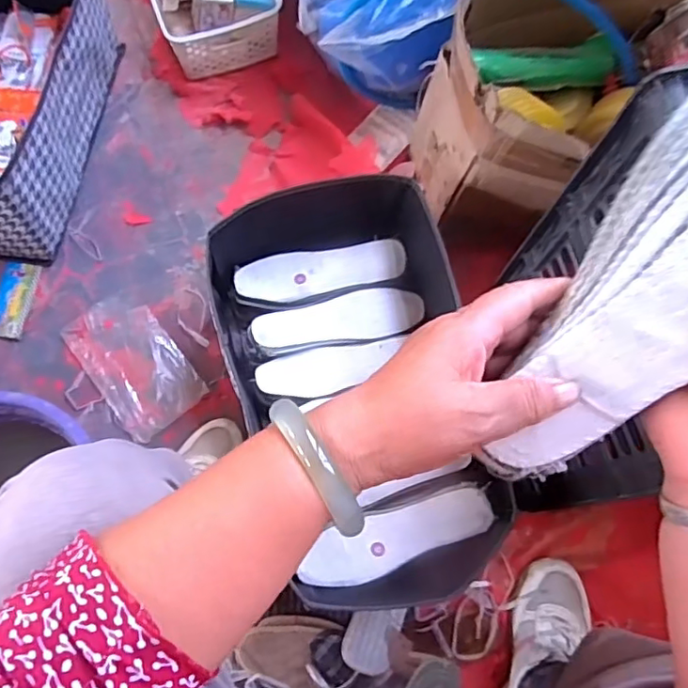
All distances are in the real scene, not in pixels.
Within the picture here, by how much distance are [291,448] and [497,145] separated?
558 mm

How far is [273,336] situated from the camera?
757 mm

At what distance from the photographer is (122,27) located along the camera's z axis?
1048mm

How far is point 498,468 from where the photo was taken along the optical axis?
0.994 ft

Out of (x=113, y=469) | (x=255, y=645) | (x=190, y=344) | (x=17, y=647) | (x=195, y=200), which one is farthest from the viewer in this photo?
(x=195, y=200)

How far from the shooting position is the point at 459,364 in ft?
0.859

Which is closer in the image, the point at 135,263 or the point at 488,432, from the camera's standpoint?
the point at 488,432

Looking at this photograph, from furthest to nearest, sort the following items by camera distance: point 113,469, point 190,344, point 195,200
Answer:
point 195,200 > point 190,344 > point 113,469

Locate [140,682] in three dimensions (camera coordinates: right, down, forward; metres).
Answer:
(-0.088, 0.147, 0.224)

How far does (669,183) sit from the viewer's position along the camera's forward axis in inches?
10.24

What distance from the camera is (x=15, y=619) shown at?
22.6 centimetres

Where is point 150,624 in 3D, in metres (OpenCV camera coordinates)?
(-0.084, 0.122, 0.228)

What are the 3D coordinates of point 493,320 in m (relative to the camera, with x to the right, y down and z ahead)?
(0.067, -0.009, 0.275)

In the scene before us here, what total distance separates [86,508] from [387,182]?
571 millimetres

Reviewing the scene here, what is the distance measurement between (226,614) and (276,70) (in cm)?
96.1

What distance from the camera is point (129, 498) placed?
0.307 metres

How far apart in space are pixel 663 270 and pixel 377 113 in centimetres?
81.1

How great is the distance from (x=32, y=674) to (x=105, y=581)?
0.045 meters

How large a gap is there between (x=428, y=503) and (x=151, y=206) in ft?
2.039

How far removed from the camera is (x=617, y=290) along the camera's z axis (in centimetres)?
26.5

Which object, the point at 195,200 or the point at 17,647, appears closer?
the point at 17,647

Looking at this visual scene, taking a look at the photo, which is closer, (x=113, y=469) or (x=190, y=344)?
(x=113, y=469)

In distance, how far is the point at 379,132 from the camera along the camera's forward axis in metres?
0.977
